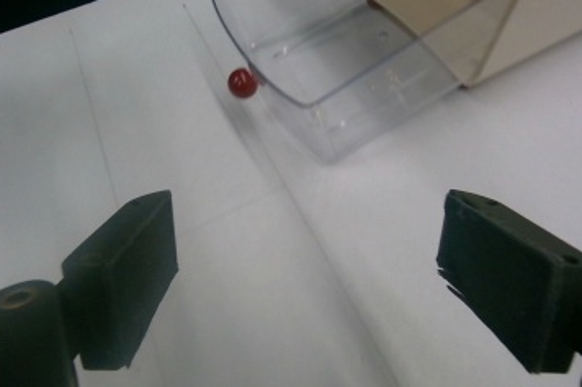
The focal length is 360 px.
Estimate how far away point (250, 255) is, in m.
0.183
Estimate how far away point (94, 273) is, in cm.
6.3
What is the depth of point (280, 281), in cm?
17.5
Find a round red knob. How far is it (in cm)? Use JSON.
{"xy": [242, 84], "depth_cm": 19.9}
